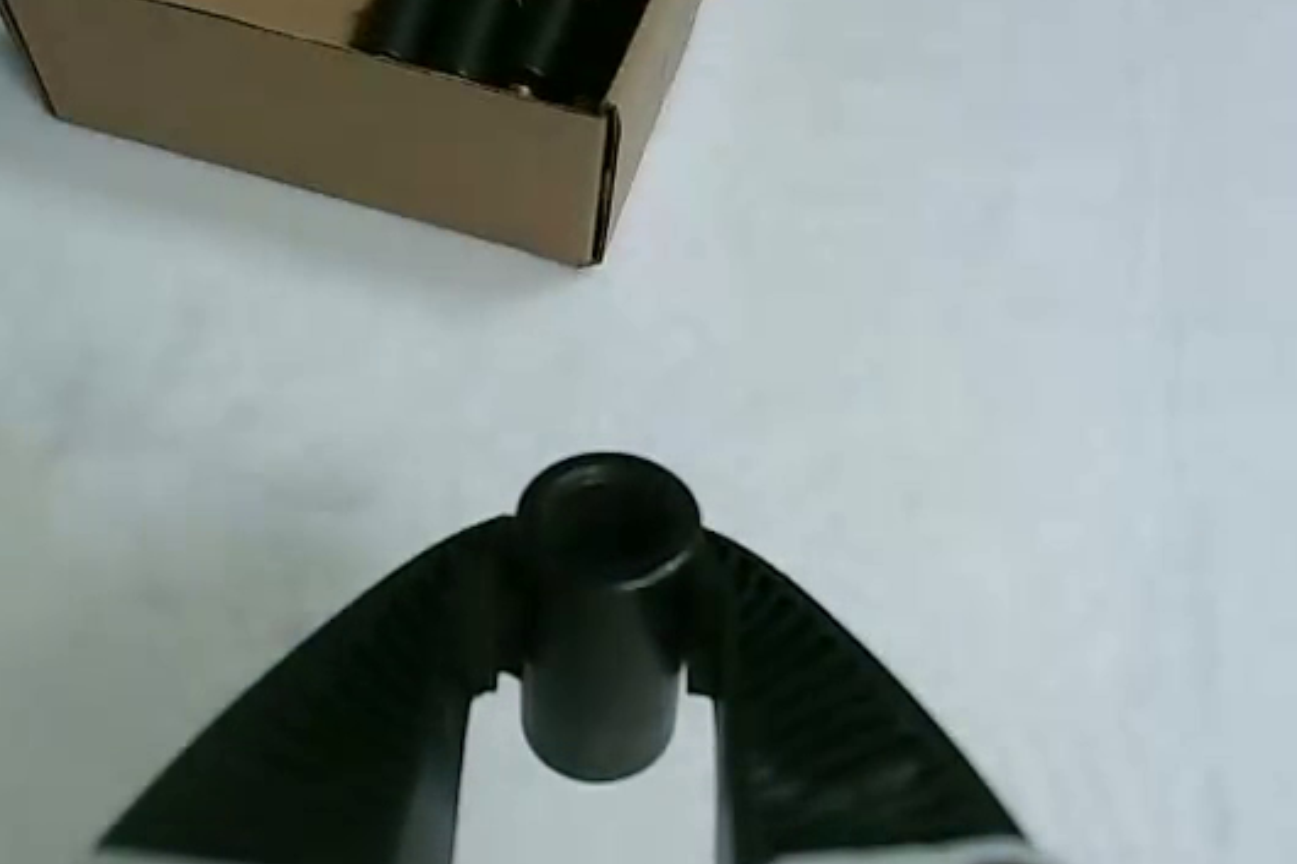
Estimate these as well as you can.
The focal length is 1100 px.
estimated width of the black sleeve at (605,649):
0.7in
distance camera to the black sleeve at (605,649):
4.7in
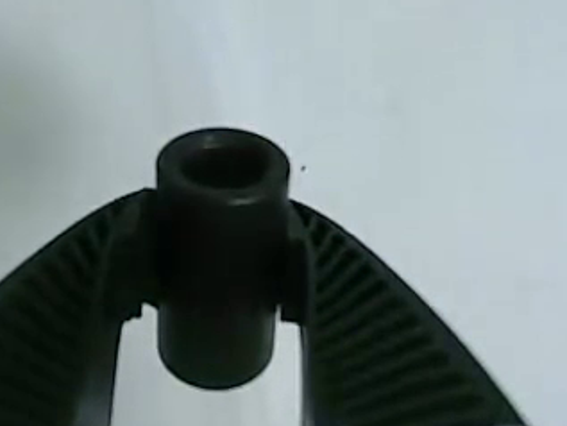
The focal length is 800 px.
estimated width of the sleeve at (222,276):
0.8in
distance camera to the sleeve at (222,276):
4.6in
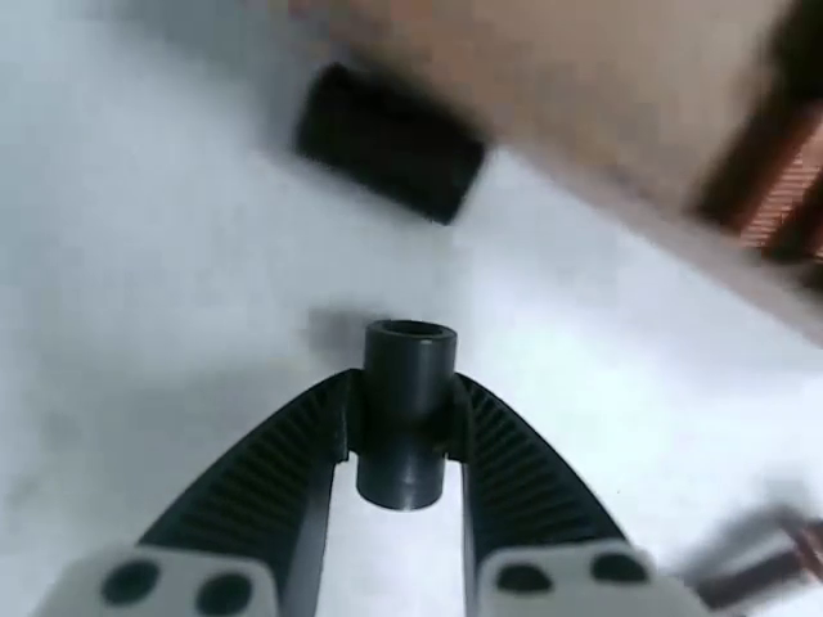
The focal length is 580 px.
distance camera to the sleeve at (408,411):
4.6in
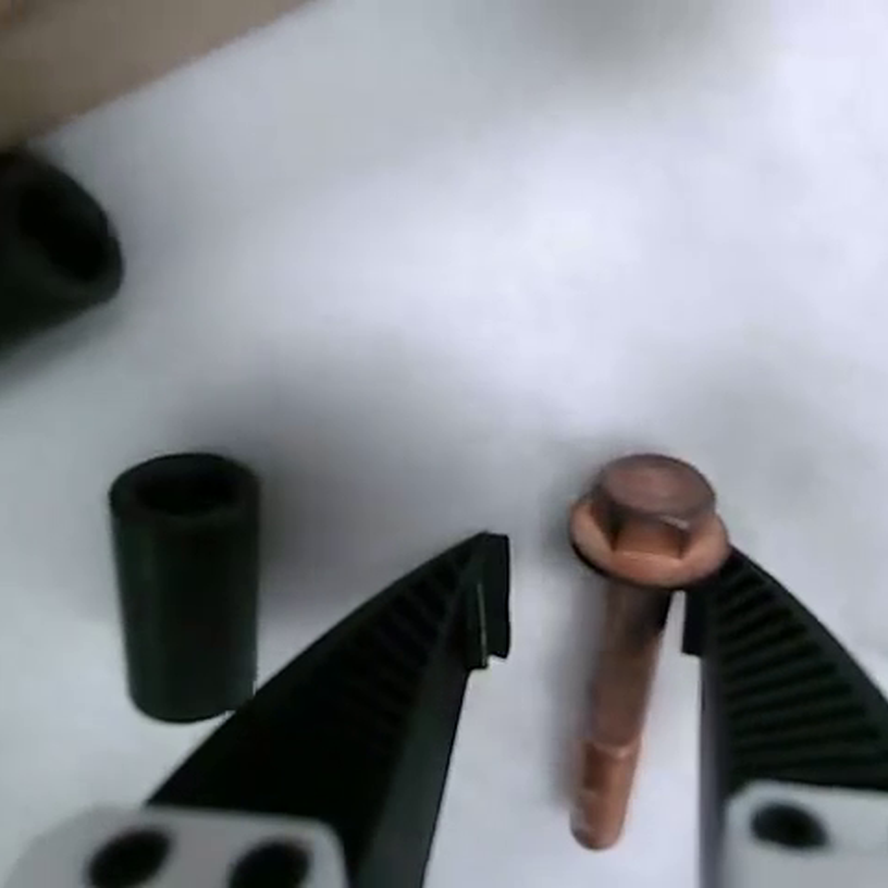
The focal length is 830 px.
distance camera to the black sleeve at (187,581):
4.2in
